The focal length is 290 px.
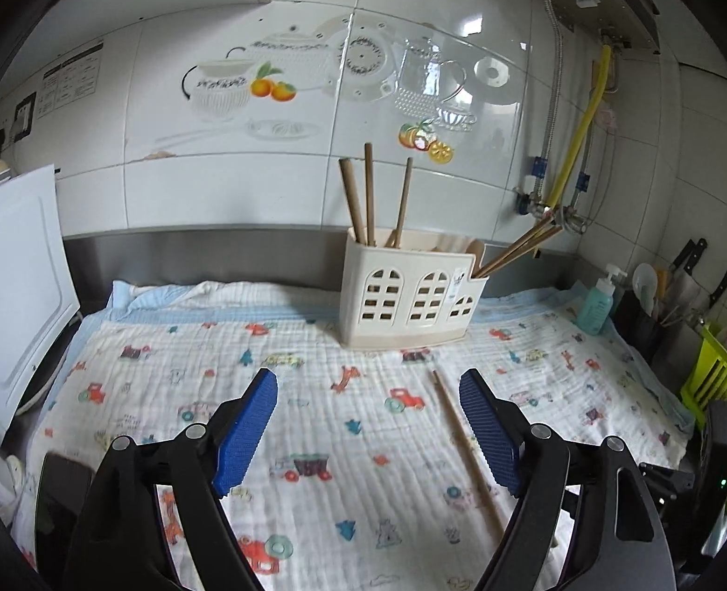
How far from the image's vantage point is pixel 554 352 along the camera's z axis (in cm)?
40.8

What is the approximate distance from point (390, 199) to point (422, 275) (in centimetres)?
17.4

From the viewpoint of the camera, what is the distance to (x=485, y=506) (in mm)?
190

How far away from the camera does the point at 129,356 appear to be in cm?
26.8

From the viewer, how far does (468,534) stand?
16.7cm

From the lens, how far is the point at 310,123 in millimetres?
347

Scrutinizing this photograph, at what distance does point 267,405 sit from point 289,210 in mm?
355

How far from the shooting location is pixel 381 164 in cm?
40.4

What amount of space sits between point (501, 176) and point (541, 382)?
1.191 ft

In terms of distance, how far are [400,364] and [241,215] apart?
310 millimetres

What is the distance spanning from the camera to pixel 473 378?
0.335 ft

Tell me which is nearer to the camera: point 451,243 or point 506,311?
point 451,243

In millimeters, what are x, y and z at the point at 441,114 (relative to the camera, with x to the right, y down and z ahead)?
(122, -287, 378)

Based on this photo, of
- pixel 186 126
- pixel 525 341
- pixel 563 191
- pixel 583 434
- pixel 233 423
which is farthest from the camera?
pixel 563 191

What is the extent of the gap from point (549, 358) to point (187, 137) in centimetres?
64.8

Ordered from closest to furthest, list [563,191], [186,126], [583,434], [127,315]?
[583,434] < [186,126] < [127,315] < [563,191]

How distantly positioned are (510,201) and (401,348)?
363mm

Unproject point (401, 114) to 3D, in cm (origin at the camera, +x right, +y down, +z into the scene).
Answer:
(5.6, -27.0, 36.7)

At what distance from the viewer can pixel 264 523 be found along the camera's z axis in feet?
0.53

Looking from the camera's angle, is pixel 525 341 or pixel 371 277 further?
pixel 525 341

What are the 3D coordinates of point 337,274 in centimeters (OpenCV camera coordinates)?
(-4.1, -3.3, 45.1)

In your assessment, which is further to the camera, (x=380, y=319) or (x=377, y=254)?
(x=380, y=319)

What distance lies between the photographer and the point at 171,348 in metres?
0.30
